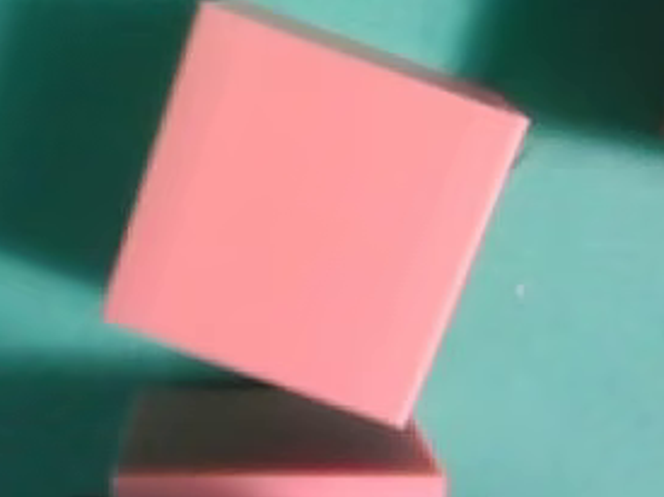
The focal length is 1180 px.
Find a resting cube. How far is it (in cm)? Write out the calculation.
Location: (324, 177)
Opposite edges: (250, 373), (368, 51)
Span in the image = √((368 - 250)² + (373 - 51)²) = 343 px
Real span ≈ 3.1 cm
Depth = focal length × real span / span in the image = 1180 × 3.1 / 343 = 10.7 cm
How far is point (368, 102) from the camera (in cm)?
10.2
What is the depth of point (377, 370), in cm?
10.8
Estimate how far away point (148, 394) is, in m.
0.14
